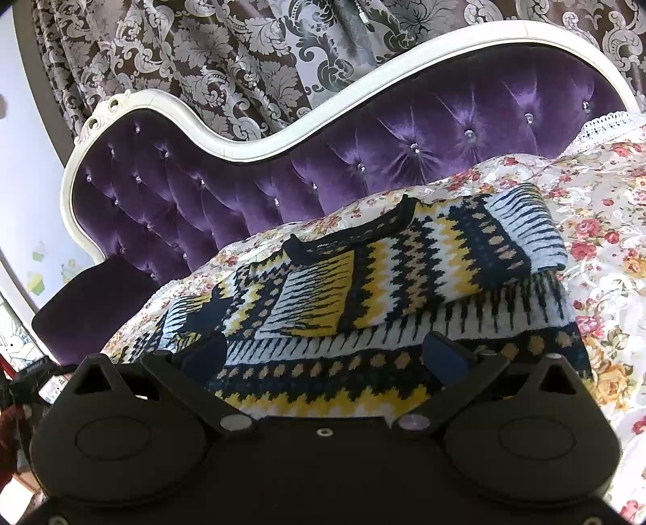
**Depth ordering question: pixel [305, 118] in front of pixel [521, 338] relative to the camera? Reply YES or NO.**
NO

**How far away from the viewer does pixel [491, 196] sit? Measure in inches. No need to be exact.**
10 inches

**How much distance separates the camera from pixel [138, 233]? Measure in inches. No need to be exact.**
25 inches

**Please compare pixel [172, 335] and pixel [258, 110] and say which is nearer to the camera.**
pixel [172, 335]

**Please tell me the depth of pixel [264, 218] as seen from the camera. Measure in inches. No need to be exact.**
23 inches

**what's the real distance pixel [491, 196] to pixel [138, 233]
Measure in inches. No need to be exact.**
29 inches

